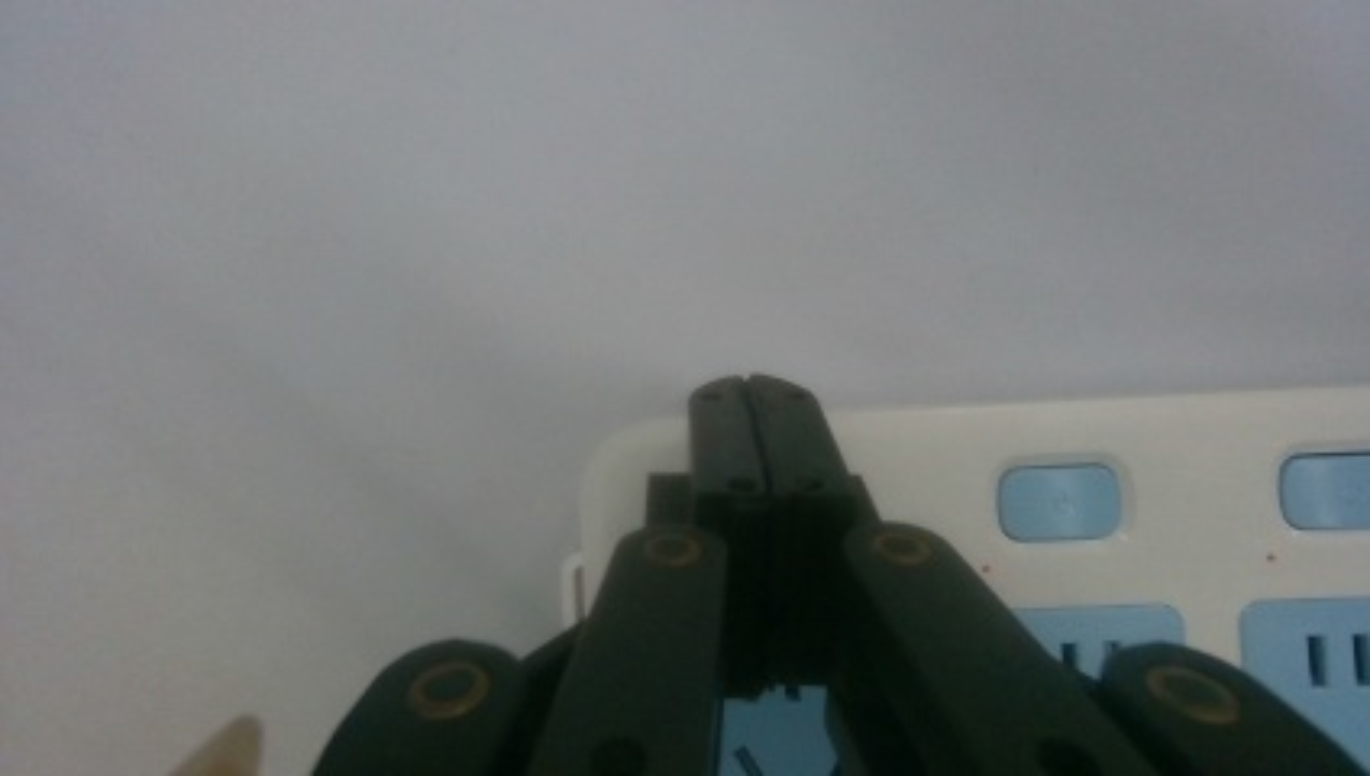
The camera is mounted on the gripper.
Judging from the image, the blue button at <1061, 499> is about 2 centimeters long.
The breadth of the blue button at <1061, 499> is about 1 centimeter.
